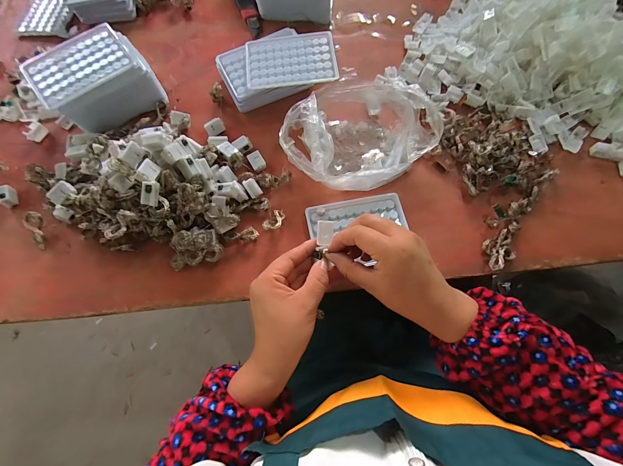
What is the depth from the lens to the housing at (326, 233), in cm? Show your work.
Edge pixels: (324, 220), (324, 246)
Real size across the line of sight: about 2.9 cm
Apparent size = 246 - 220 = 26 px
Focal length: about 290 px
Depth = focal length * real size / apparent size = 290 * 2.9 / 26 = 32.3 cm
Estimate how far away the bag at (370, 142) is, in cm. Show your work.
Edge pixels: (279, 135), (442, 135)
Real size across the line of sight: about 23.4 cm
Apparent size = 442 - 279 = 163 px
Depth = focal length * real size / apparent size = 290 * 23.4 / 163 = 41.6 cm
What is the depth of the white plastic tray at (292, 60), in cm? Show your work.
Edge pixels: (245, 65), (335, 56)
Real size across the line of sight: about 13.3 cm
Apparent size = sqrt((335 - 245)^2 + (65 - 56)^2) = 90 px
Depth = focal length * real size / apparent size = 290 * 13.3 / 90 = 42.9 cm
